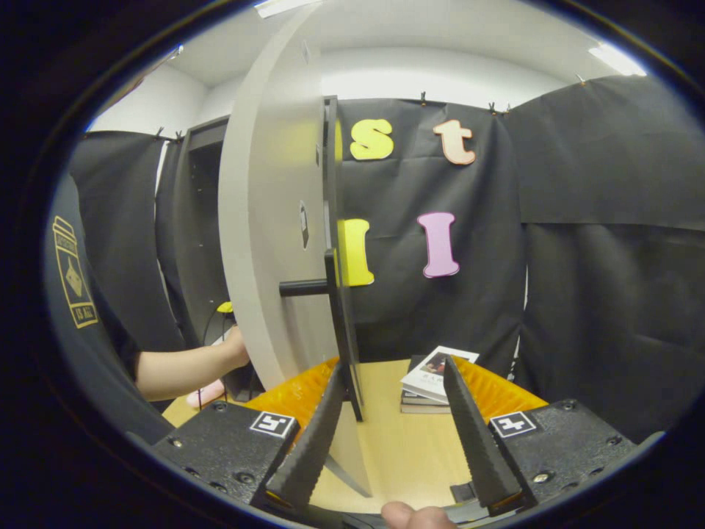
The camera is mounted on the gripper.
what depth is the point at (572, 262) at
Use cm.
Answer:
about 64.0 cm
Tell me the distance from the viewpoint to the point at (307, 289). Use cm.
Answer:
about 14.1 cm
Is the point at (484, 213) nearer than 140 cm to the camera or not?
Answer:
yep
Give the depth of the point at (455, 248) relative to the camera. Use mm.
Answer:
about 927 mm
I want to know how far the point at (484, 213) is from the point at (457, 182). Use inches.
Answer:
about 7.9 in
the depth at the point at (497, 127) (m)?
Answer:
about 0.901 m
